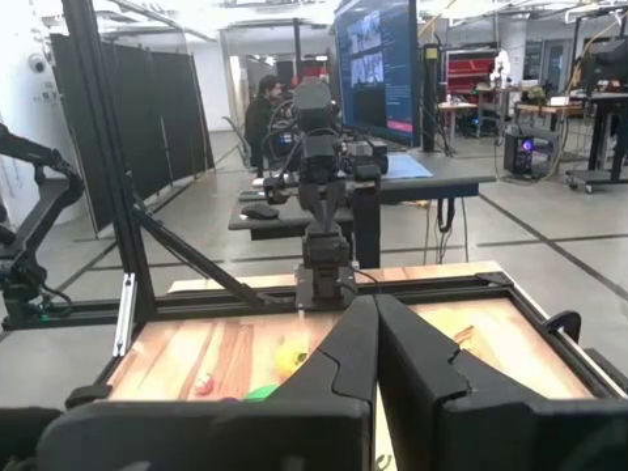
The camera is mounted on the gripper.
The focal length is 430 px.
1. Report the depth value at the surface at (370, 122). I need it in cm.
131 centimeters, roughly.
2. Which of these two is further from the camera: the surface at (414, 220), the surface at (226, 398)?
My answer is the surface at (414, 220).
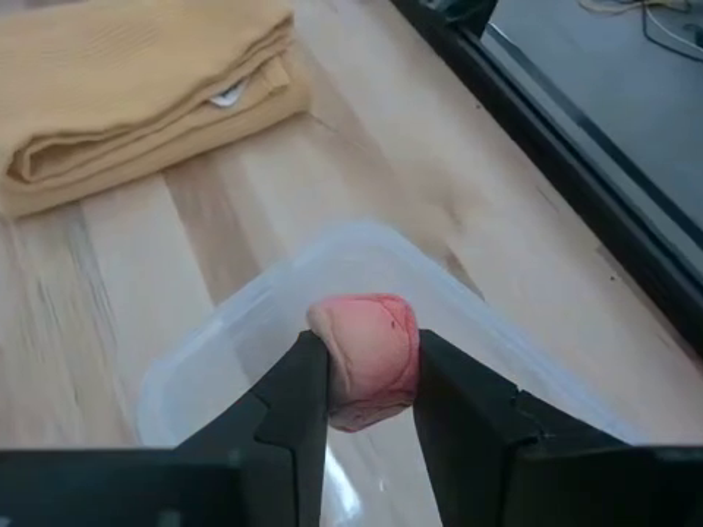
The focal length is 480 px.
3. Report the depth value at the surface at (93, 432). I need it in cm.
18 centimeters, roughly.
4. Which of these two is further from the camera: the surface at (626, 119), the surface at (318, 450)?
My answer is the surface at (626, 119).
